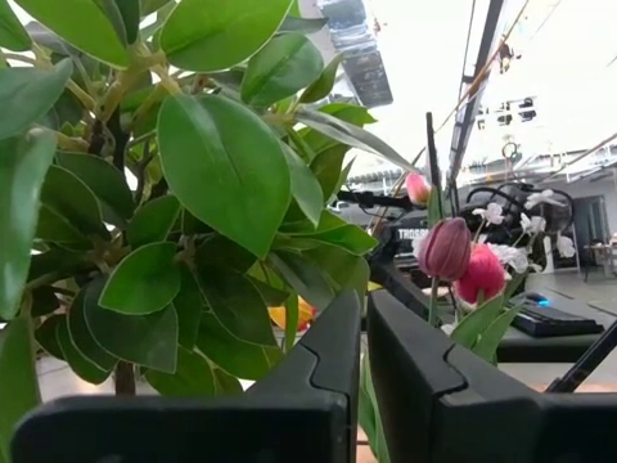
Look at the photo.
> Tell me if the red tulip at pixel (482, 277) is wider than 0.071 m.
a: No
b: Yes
a: No
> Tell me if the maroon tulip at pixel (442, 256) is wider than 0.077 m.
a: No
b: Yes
a: No
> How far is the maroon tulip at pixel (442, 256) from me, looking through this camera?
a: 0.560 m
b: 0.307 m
b: 0.307 m
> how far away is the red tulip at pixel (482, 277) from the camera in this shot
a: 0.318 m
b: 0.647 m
a: 0.318 m
